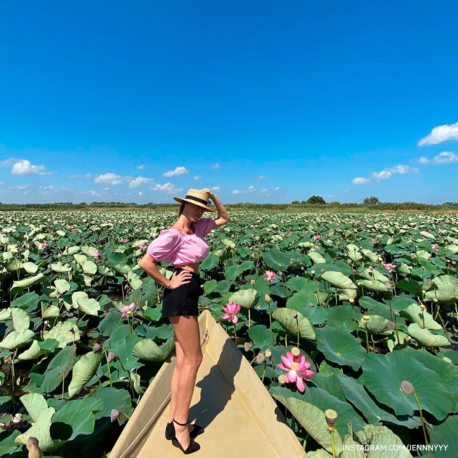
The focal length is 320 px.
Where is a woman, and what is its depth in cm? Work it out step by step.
Location: (185, 302)
Edges: (179, 448), (188, 190)
Size in pixels = √((188 - 179)² + (448 - 190)²) = 258 px
True size ≈ 169.8 cm
Depth = focal length · true size / size in pixels = 320 · 169.8 / 258 = 210.6 cm
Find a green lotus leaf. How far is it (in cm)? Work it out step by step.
Location: (408, 373)
Edges: (363, 362), (451, 407)
Size in pixels = √((451 - 363)² + (407 - 362)²) = 99 px
True size ≈ 61.7 cm
Depth = focal length · true size / size in pixels = 320 · 61.7 / 99 = 199.4 cm
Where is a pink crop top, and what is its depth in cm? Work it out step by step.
Location: (182, 244)
Edges: (150, 255), (213, 227)
Size in pixels = √((213 - 150)² + (255 - 227)²) = 69 px
True size ≈ 45.8 cm
Depth = focal length · true size / size in pixels = 320 · 45.8 / 69 = 212.4 cm
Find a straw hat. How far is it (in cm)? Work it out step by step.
Location: (196, 199)
Edges: (174, 197), (215, 210)
Size in pixels = √((215 - 174)² + (210 - 197)²) = 43 px
True size ≈ 29.8 cm
Depth = focal length · true size / size in pixels = 320 · 29.8 / 43 = 221.8 cm
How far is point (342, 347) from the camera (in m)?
2.540
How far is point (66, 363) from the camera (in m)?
2.406
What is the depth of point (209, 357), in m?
2.996
